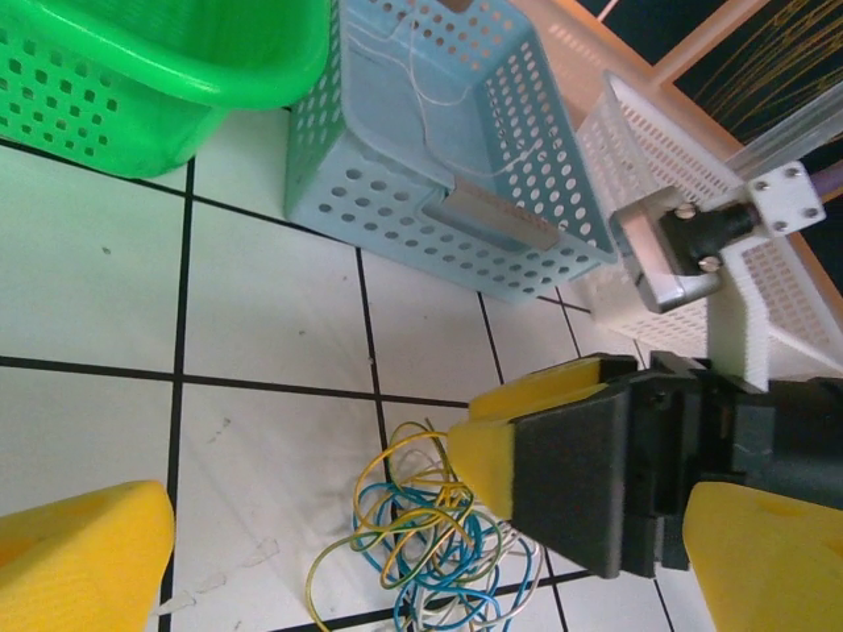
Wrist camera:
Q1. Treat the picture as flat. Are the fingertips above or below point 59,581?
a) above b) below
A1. a

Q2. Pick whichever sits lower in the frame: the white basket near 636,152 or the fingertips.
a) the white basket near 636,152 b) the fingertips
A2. b

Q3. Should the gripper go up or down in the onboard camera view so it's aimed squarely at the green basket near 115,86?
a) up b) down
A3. a

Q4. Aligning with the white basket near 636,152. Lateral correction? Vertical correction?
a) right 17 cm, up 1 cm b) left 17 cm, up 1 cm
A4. a

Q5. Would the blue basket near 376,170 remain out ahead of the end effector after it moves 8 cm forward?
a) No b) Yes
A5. b

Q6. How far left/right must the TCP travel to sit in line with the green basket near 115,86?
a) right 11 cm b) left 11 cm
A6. b

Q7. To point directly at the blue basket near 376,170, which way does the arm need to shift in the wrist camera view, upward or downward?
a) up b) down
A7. a

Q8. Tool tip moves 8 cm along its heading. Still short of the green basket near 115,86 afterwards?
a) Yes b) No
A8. a

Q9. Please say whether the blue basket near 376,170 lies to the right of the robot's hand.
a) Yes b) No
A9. b

